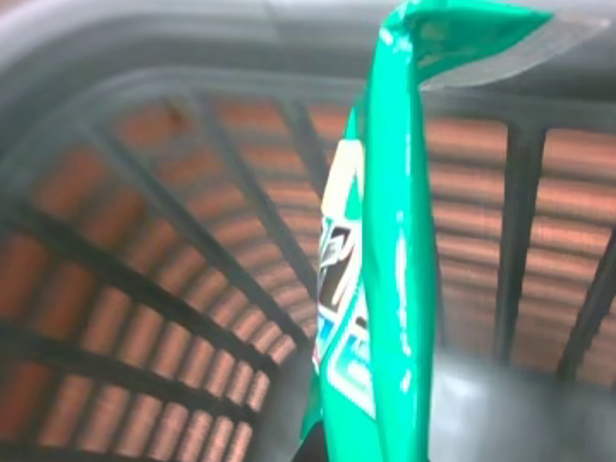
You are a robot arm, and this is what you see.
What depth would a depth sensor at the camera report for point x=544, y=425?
298 mm
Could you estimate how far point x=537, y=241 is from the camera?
189 mm
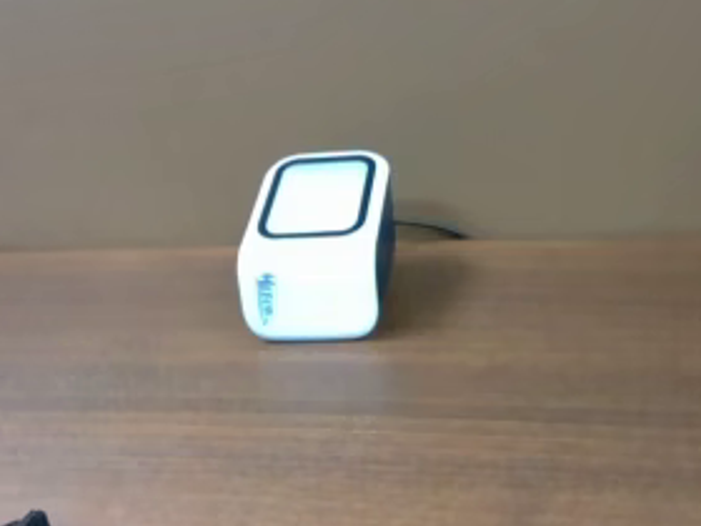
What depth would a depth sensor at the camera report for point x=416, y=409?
443 mm
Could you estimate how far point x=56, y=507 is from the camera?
419 mm
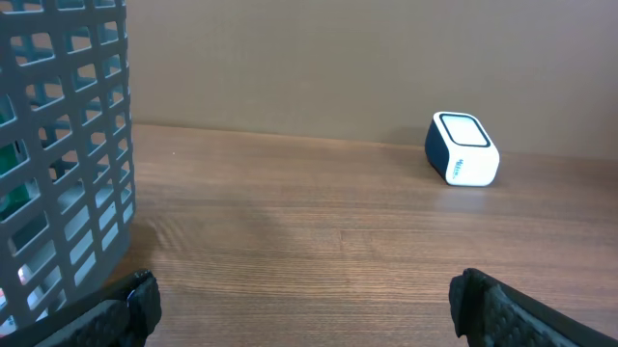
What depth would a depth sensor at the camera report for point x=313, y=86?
582 mm
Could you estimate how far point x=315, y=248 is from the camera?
360 mm
